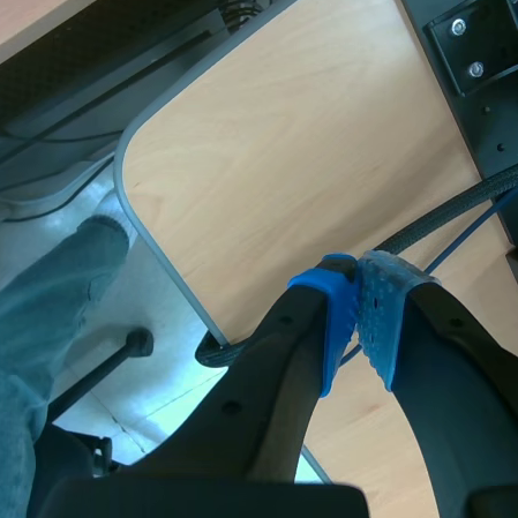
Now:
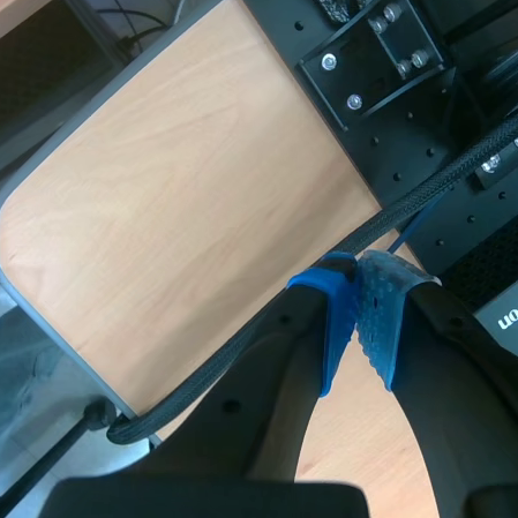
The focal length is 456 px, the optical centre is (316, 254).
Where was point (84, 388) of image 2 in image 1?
[127, 317]
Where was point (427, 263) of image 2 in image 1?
[513, 233]
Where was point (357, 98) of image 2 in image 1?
[479, 66]
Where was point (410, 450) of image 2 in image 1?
hidden
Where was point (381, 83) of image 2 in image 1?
[503, 53]
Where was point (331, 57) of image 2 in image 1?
[461, 22]
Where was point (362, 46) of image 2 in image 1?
[491, 15]
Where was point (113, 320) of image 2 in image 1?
[219, 253]
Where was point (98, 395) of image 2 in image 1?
[139, 326]
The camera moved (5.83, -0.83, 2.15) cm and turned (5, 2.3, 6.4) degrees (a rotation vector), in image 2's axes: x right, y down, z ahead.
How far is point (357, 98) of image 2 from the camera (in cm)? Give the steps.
Same point in image 1: (479, 66)
Lens distortion: small
Without the rotation = (479, 66) rotated by (-5, -2.3, -6.4) degrees = (435, 98)
Shift in x = 435 - 357 = 78 px
Pixels from centre = 435 - 316 = 119 px
Depth = (focal length × move right - pixels from centre × move ahead) / shift = (456 × 5.83 - 119 × 2.15) / 78 = (2658.48 - 255.85) / 78 = 2402.63 / 78 = 30.8 cm
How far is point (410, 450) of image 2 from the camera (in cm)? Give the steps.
Same point in image 1: hidden, so can't triangulate
Depth by eye ≈ 38.3 cm
